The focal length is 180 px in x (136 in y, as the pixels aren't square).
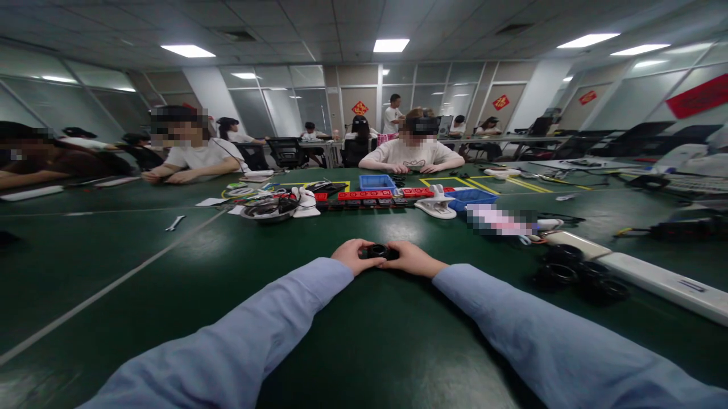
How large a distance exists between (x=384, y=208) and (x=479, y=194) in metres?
0.354

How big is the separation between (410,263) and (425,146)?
112.4 cm

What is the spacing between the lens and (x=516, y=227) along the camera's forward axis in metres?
0.419

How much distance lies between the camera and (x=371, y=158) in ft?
3.719

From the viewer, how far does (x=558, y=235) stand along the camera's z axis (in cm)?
41.5

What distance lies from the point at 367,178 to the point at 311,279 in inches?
25.68

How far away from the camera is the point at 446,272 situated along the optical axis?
0.279m

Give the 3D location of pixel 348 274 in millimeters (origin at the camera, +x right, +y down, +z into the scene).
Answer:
(-21, 147, 292)

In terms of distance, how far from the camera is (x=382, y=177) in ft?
2.648

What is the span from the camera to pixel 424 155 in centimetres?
117.6

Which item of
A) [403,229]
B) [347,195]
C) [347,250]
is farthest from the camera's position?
[347,195]

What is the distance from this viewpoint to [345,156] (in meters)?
2.663

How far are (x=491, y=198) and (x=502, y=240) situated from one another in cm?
21.4

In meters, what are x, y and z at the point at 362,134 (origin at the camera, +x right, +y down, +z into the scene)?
(0.020, -1.157, 2.134)

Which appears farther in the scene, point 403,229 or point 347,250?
point 403,229

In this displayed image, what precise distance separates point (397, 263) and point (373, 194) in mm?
362

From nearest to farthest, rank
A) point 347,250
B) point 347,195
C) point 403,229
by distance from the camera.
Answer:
point 347,250
point 403,229
point 347,195

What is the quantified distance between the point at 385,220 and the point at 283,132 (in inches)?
267.68

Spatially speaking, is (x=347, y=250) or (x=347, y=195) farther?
(x=347, y=195)

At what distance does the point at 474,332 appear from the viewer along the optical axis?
248 millimetres

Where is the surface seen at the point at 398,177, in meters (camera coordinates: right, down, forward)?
(0.189, -0.196, 0.895)

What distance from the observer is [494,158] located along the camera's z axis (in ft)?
12.095
